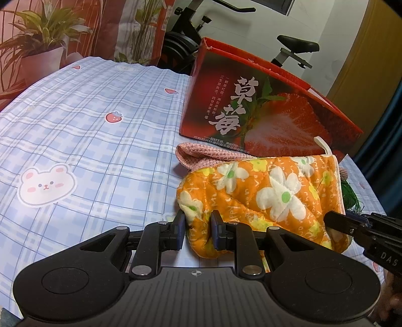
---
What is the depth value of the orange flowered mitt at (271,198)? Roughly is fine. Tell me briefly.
6 inches or so.

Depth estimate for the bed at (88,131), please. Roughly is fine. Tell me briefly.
8 inches, roughly.

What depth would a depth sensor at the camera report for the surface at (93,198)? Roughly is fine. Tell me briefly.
Maybe 6 inches.

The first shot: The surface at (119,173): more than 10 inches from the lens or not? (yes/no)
no

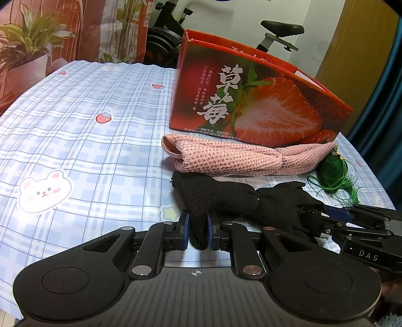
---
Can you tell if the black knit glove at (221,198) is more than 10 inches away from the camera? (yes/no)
no

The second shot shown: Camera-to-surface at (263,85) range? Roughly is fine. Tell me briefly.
Depth: 9 inches.

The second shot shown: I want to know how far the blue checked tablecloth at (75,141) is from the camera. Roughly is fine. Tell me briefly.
Roughly 8 inches from the viewpoint.

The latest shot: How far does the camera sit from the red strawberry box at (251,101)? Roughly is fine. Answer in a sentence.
The camera is 9 inches from the red strawberry box at (251,101).

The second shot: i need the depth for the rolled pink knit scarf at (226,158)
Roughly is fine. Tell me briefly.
Approximately 7 inches.

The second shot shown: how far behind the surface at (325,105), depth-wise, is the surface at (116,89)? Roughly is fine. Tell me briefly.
Around 3 inches deeper.

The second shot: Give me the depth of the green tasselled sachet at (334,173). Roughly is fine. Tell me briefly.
Close to 9 inches.

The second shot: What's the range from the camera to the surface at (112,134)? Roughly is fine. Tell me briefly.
Roughly 9 inches from the viewpoint.

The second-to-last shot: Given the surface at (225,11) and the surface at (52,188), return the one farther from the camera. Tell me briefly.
the surface at (225,11)

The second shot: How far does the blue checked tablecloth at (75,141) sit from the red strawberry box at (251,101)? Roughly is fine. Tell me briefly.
Close to 9 inches.

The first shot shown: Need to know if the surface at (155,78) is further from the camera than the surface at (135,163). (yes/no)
yes

